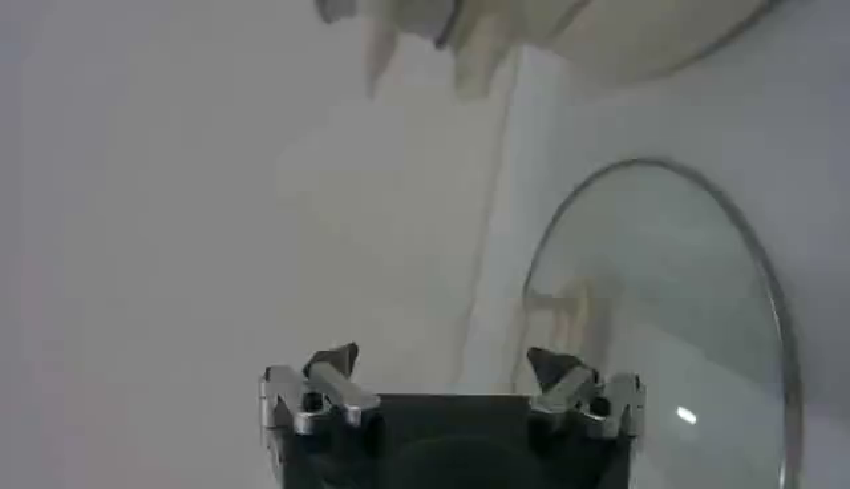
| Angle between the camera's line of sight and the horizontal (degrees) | 10 |
